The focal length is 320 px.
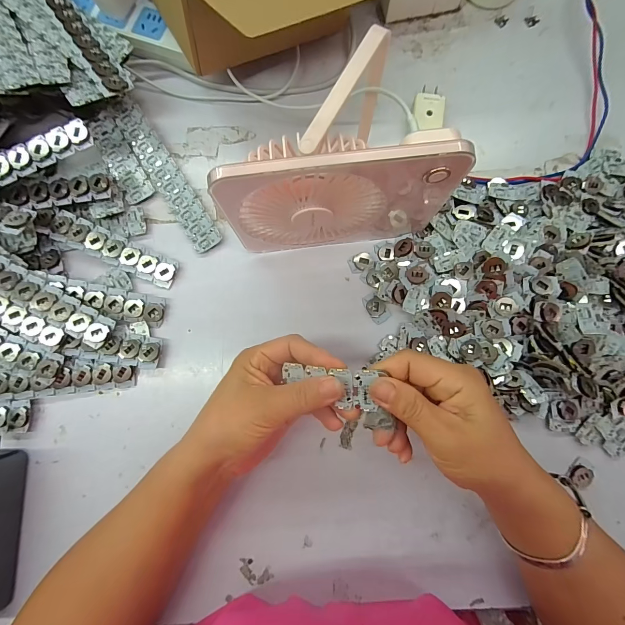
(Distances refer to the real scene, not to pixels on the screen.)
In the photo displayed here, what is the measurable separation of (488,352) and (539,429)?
0.090 m

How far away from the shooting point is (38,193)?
1.005 feet

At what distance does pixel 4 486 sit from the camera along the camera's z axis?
0.278m

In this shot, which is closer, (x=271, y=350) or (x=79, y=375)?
(x=271, y=350)

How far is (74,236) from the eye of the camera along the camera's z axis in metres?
0.317

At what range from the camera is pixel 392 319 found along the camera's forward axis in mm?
314

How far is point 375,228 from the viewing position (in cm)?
32.9

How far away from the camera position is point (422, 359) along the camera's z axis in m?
0.217

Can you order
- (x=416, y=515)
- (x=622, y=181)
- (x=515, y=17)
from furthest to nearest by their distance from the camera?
(x=515, y=17)
(x=622, y=181)
(x=416, y=515)

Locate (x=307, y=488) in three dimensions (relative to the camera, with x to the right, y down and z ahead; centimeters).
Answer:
(-0.4, 16.3, 29.6)

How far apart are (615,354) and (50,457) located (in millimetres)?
528

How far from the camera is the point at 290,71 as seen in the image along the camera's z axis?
0.353 m

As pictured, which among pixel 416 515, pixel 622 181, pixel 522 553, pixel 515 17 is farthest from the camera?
pixel 515 17

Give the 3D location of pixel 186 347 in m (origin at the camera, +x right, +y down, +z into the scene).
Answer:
(-0.124, 0.034, 0.317)

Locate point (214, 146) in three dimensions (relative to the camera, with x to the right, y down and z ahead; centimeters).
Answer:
(-10.6, -18.0, 34.7)

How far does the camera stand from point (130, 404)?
0.312 meters

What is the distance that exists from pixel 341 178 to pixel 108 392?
0.961ft

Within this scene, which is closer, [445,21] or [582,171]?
[582,171]

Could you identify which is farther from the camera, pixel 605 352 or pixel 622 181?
pixel 622 181

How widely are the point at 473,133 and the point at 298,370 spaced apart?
319 mm

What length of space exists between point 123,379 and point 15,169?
20.9cm

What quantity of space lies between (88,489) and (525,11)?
0.679m

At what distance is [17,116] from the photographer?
334 mm
